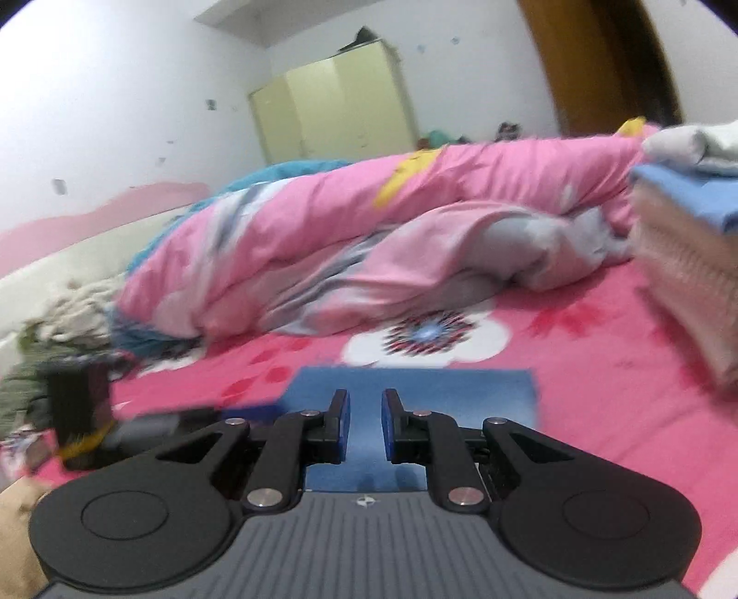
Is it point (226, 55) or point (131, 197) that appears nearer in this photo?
point (131, 197)

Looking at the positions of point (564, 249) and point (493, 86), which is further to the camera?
point (493, 86)

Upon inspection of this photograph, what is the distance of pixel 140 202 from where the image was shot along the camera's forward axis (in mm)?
1290

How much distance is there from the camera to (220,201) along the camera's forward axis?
0.619 meters

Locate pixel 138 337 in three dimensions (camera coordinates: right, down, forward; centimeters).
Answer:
(-51.8, 5.4, 65.7)

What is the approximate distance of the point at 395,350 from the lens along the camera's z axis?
486 millimetres

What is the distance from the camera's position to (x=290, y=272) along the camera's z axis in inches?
24.36

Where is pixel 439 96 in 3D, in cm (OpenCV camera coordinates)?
(50.5, -151.5, 201.5)

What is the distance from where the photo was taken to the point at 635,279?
17.08 inches

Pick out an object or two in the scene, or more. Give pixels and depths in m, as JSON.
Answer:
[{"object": "bed", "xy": [369, 230], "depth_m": 0.588}]

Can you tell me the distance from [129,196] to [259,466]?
1680 millimetres

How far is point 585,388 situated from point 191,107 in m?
2.247

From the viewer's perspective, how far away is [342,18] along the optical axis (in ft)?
6.242

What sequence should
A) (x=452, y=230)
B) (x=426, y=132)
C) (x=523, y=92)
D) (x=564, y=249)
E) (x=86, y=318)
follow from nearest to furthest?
(x=564, y=249), (x=452, y=230), (x=86, y=318), (x=523, y=92), (x=426, y=132)

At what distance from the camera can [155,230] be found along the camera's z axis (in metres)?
1.327

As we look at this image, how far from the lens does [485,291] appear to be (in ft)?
1.760

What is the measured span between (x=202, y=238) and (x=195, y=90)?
177.5cm

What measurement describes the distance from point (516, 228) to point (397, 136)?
1789 millimetres
